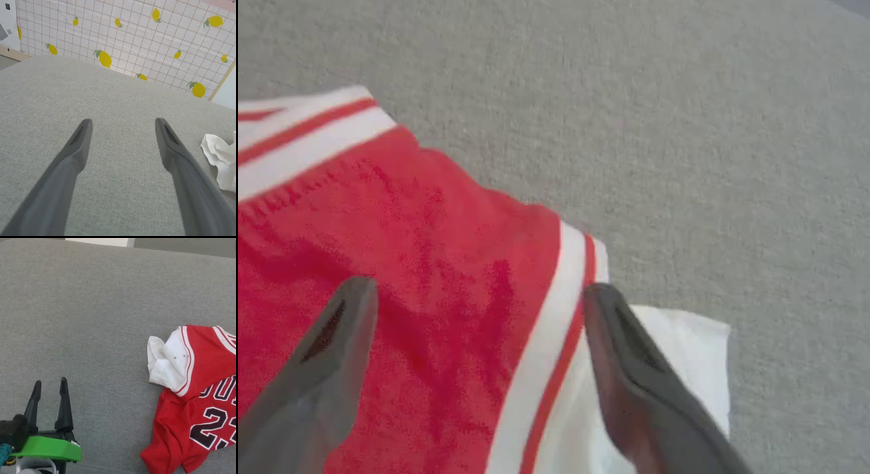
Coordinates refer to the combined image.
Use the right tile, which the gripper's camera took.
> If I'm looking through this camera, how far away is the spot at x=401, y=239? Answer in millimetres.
Approximately 128 mm.
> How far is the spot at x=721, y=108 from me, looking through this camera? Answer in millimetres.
That's 235 mm.
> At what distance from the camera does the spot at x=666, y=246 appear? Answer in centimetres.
Around 18.8 cm.
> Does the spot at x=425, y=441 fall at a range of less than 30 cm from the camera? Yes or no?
Yes.
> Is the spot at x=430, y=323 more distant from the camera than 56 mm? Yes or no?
Yes.
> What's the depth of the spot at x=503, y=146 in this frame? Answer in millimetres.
It's about 177 mm away.
